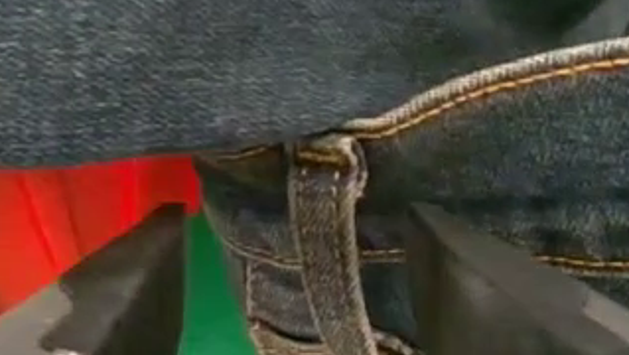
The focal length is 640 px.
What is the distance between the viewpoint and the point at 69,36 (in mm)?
81

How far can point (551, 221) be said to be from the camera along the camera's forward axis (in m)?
0.117

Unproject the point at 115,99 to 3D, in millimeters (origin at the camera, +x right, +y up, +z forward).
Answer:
(-28, 11, 85)

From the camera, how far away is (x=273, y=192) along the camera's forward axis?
4.95 inches

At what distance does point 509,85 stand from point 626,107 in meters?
0.017

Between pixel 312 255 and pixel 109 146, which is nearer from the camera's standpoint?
pixel 109 146

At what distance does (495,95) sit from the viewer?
0.343 ft

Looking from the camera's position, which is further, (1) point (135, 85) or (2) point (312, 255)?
(2) point (312, 255)

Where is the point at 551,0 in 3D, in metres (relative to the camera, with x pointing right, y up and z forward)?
(0.048, 0.037, 0.137)

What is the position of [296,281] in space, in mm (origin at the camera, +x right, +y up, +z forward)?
(-4, -21, 132)

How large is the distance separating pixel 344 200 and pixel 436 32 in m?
0.035

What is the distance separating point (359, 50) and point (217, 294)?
186mm

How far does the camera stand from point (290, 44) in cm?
10.2

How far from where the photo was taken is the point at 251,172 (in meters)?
0.126

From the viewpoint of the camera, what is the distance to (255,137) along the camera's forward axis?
9.9 cm

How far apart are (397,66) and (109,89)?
0.177 feet

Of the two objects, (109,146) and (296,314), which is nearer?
(109,146)

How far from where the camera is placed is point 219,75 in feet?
0.311

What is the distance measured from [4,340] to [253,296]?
0.288 ft

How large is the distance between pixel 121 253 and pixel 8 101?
0.025 metres

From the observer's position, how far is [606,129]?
10.5 cm
